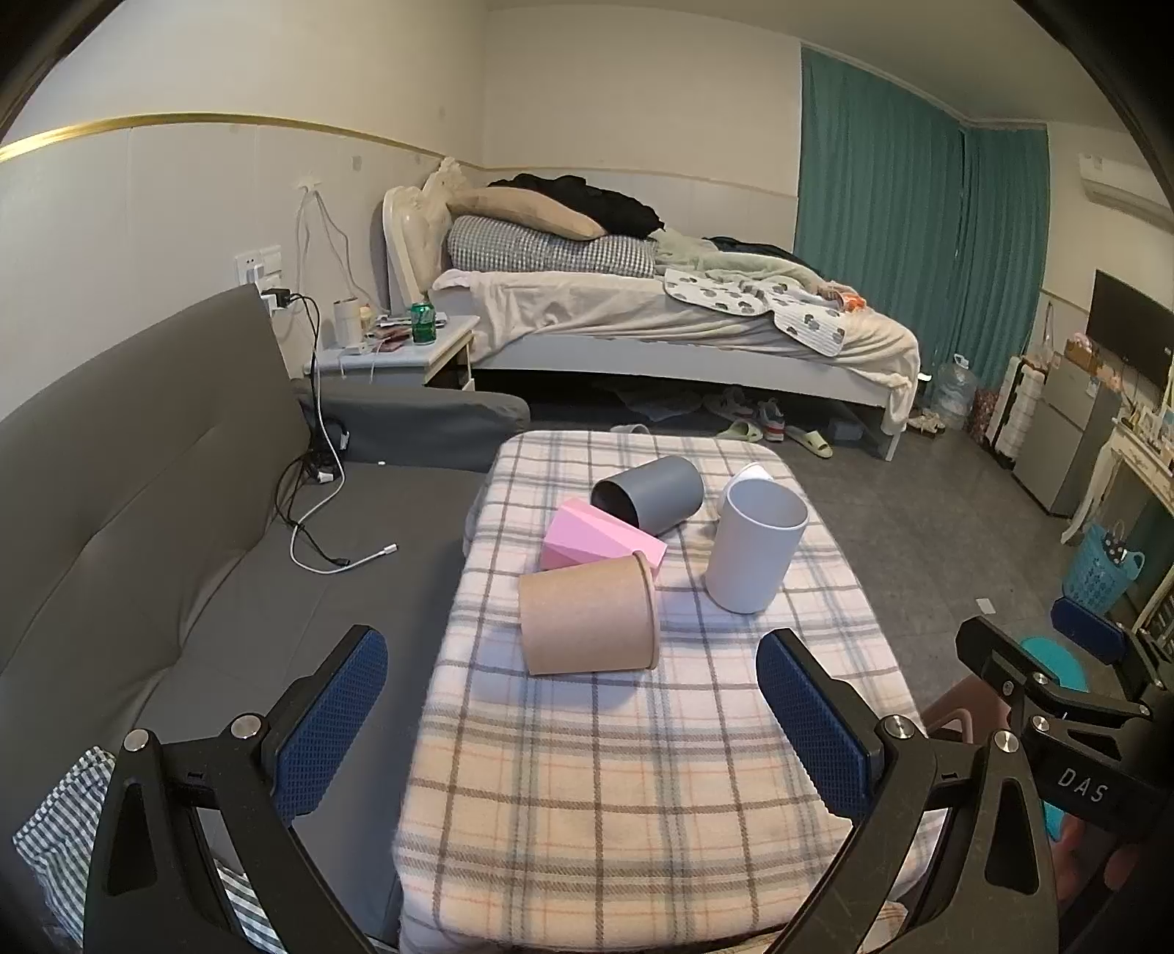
How far should the dark grey cup at x=658, y=494 move left/right, up/down and forward/back, in the camera's frame, to reach where the brown paper cup at x=588, y=617 is? Give it in cm. Roughly is fine. Use signs: + is right and down and forward. Answer in JSON.
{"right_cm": -7, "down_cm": 8, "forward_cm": -14}
Is the width of the brown paper cup at x=588, y=617 over 4 centimetres? Answer in JSON.
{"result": true}
